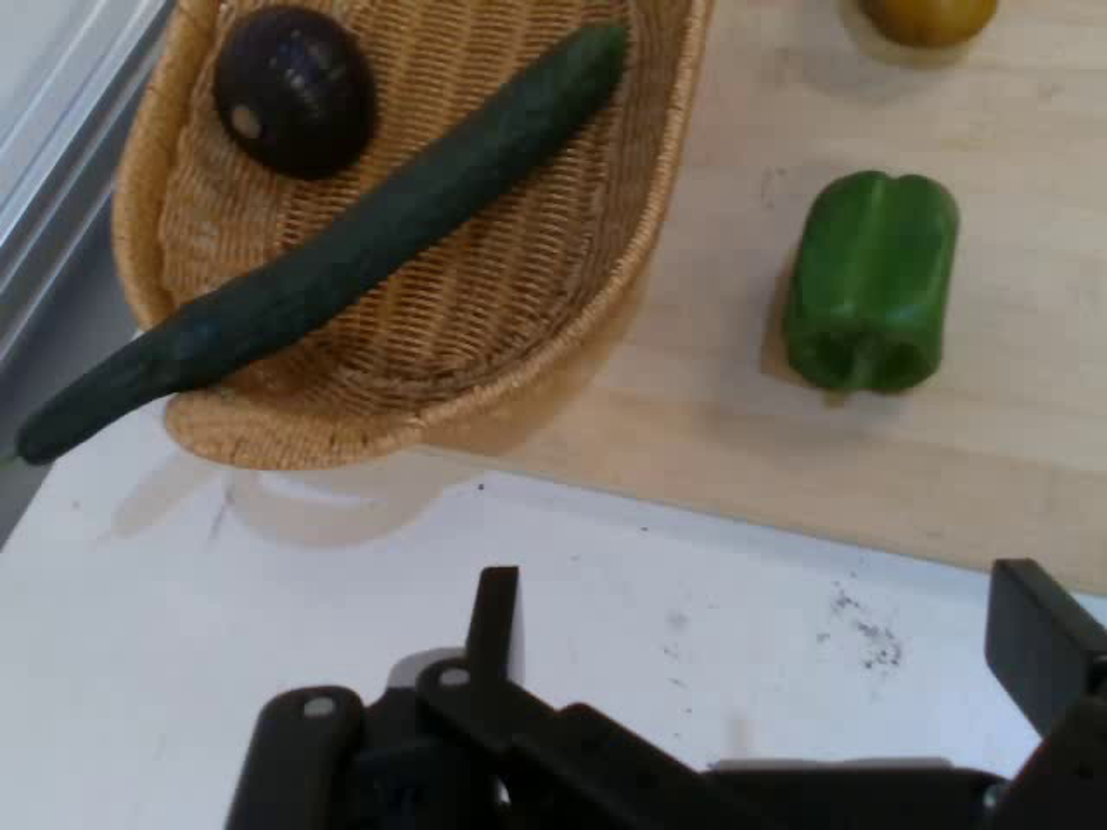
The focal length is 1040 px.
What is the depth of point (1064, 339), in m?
0.460
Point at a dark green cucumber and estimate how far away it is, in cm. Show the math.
Pixel: (282, 301)
Opposite edges: (41, 462), (623, 57)
Size in the image = √((623 - 41)² + (462 - 57)²) = 709 px
Real size ≈ 32.0 cm
Depth = focal length · real size / size in the image = 1040 · 32.0 / 709 = 46.9 cm
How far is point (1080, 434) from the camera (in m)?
0.447
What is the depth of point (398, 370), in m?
0.510
